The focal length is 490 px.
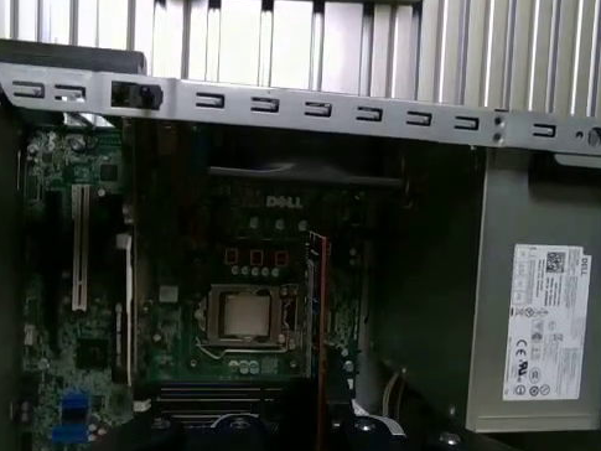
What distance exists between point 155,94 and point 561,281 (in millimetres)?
211

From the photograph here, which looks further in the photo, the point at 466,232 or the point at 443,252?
the point at 443,252

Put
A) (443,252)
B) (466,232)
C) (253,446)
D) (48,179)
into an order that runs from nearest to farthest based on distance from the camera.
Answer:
1. (253,446)
2. (466,232)
3. (443,252)
4. (48,179)

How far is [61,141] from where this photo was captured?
33.2 cm

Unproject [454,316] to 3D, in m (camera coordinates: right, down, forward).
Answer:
(0.080, 0.048, 0.260)

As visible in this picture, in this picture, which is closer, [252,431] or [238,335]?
[252,431]

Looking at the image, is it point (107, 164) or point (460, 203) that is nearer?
point (460, 203)

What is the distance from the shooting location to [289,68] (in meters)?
0.372

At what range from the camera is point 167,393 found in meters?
0.345

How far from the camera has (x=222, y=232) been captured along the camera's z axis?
0.356 meters

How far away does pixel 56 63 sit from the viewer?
0.207 m

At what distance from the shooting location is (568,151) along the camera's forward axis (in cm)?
23.0

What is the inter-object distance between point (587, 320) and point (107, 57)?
266 millimetres

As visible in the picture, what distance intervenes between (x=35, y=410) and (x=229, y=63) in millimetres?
288

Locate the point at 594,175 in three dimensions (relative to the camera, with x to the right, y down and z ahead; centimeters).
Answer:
(13.7, -2.3, 23.7)

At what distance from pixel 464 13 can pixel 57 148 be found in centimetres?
32.5

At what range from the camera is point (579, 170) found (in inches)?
9.22

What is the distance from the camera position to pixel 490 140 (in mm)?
221

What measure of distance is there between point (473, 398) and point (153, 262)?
0.720 feet

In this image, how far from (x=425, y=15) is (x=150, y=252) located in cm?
27.7

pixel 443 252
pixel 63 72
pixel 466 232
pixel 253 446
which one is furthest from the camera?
pixel 443 252

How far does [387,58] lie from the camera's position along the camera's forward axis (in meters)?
0.387

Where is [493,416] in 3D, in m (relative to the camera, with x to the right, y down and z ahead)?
(0.096, 0.095, 0.245)
